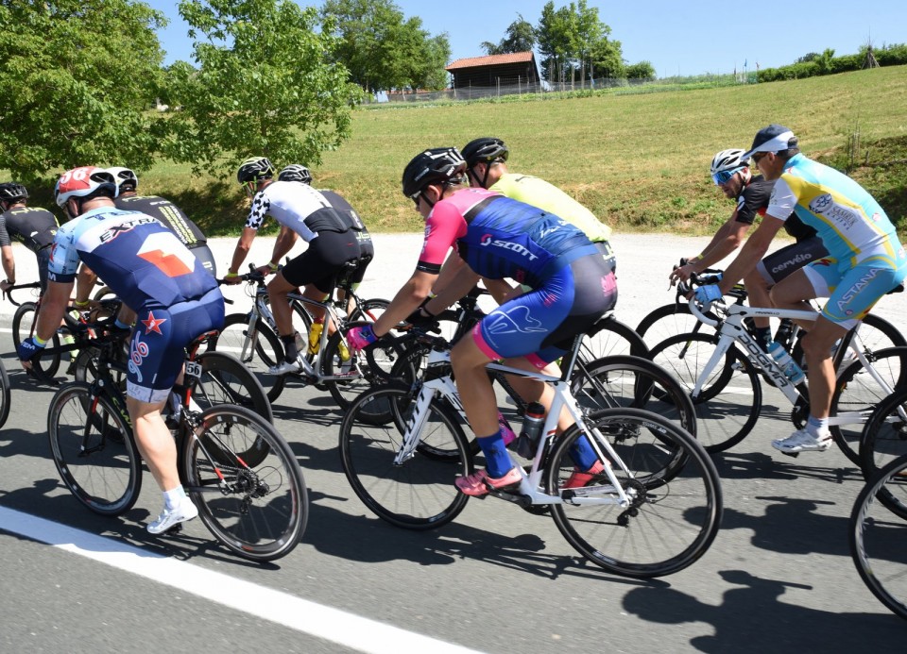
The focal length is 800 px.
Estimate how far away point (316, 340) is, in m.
6.648
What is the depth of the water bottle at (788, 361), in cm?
527.3
